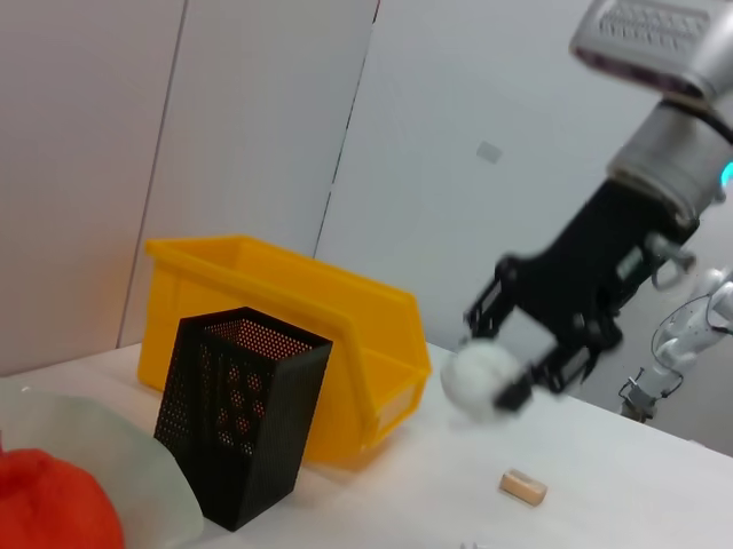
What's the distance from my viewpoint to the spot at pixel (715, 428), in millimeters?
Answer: About 2499 mm from the camera.
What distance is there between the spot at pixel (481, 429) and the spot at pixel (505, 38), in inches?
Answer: 20.3 in or so.
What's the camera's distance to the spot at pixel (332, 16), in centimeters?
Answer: The depth is 83.2 cm.
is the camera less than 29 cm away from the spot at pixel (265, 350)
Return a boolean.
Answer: false
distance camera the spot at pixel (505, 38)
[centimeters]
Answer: The depth is 90.6 cm.
